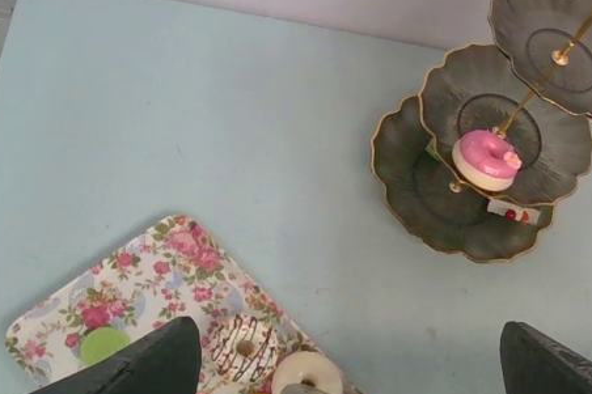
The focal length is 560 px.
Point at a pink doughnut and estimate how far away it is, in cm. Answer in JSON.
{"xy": [486, 159], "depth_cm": 55.4}
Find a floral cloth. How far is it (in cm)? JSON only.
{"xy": [166, 279], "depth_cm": 57.8}
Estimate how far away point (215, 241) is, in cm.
60.8
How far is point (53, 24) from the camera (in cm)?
66.8
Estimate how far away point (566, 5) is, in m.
0.54
